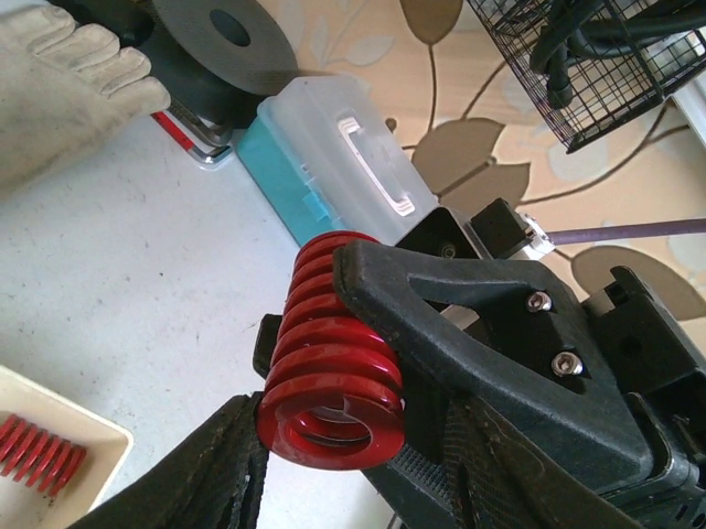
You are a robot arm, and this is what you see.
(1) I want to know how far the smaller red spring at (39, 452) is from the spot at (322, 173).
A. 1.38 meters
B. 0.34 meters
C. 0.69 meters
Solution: B
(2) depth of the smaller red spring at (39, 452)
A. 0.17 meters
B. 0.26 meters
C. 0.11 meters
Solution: B
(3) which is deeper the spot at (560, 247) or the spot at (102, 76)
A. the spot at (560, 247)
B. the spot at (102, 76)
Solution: A
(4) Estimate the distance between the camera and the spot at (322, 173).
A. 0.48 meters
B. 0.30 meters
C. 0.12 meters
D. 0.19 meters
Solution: A
